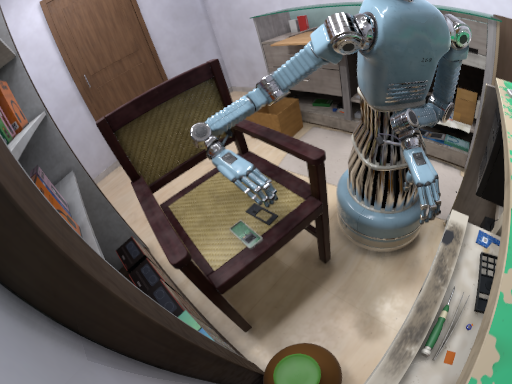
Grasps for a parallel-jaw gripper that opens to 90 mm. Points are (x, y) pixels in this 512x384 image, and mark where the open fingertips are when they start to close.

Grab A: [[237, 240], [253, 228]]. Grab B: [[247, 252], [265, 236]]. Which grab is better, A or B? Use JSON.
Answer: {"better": "A", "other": "off_balance"}

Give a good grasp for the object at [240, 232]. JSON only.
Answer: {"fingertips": [[236, 241], [254, 227]]}

